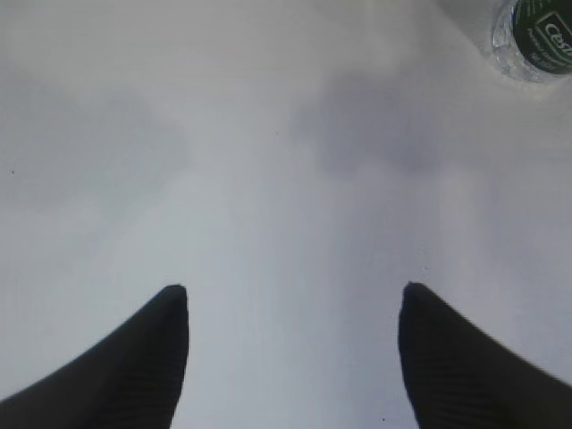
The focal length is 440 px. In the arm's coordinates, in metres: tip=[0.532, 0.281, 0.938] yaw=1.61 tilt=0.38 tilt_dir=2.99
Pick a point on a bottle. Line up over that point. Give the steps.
Bottle: at (533, 29)
Going straight down, the gripper lands at: (271, 250)
Offset right in the image ≈ 0.144 m
Offset up in the image ≈ 0.128 m
Image right, in the arm's axes = (cos(yaw), sin(yaw)) = (cos(1.61), sin(1.61)) = (-0.039, 0.999)
Image up, in the arm's axes = (-sin(yaw), cos(yaw)) = (-0.999, -0.039)
Move = offset right × image right + offset up × image up = 0.144 × (-0.039, 0.999) + 0.128 × (-0.999, -0.039) = (-0.133, 0.139) m
New position = tip + move = (0.532, 0.281) + (-0.133, 0.139) = (0.399, 0.420) m
Length of the move = √((-0.133)² + 0.139²) = 0.192 m
Lined up before the move (within 0.02 m)? 0.192 ≥ 0.02, so no
